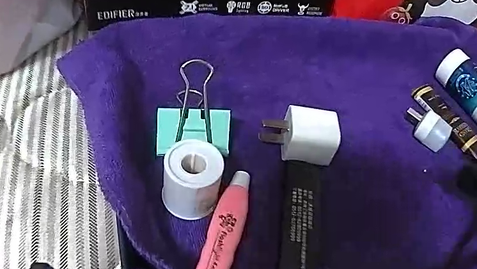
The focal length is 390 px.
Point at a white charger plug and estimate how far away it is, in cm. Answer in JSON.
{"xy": [309, 134], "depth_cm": 20.8}
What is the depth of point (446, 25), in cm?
28.5
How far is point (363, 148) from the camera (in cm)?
23.8
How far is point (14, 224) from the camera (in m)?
0.198
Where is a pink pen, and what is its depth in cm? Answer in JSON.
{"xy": [218, 254], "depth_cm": 17.9}
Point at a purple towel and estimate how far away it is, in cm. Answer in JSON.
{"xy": [357, 78], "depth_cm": 27.6}
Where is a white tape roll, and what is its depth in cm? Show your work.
Pixel: (194, 179)
Opposite edges: (191, 220), (194, 139)
Size in the image = √((194 - 191)² + (220 - 139)²) = 81 px
True size ≈ 4.0 cm
Distance = focal length · true size / size in the image = 390 · 4.0 / 81 = 19.3 cm
